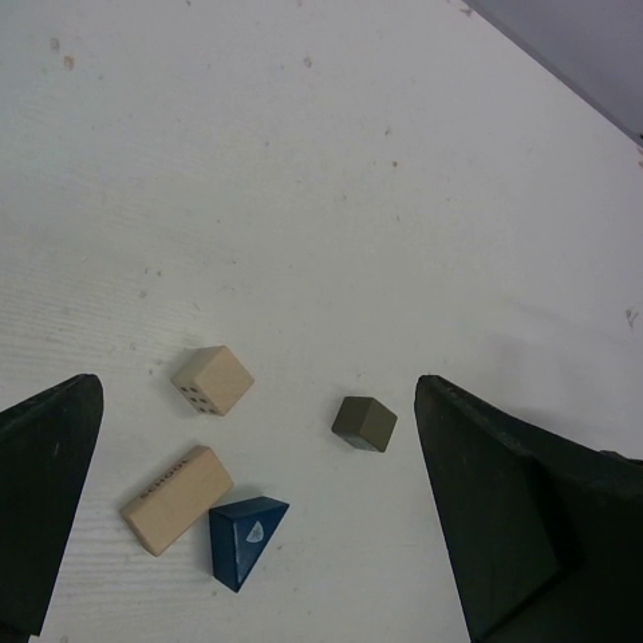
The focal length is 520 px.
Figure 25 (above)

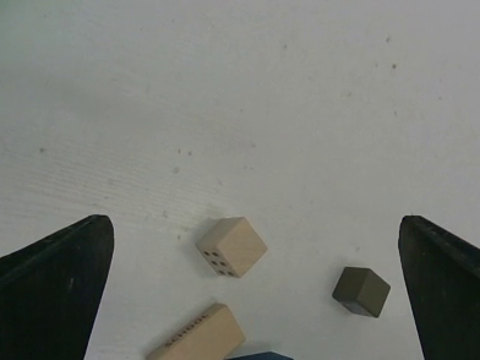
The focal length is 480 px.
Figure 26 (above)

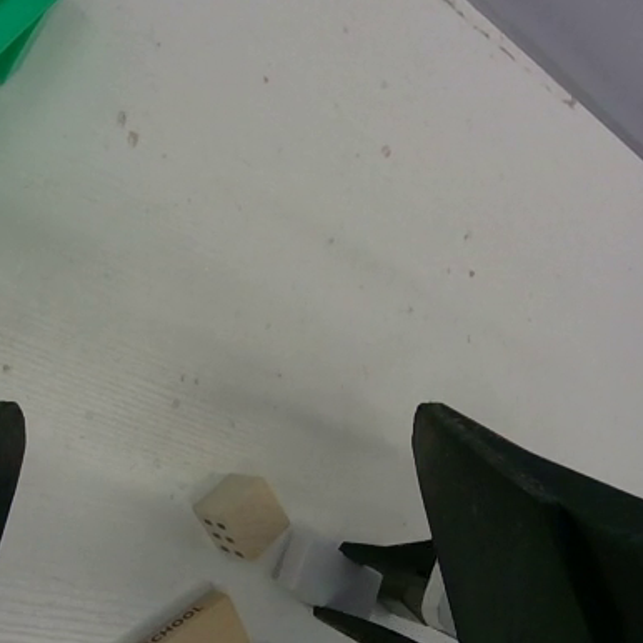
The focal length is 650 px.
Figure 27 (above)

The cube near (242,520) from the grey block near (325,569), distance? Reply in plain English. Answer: I'd say 8.6 cm.
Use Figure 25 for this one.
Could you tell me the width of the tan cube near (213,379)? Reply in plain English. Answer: About 3.9 cm.
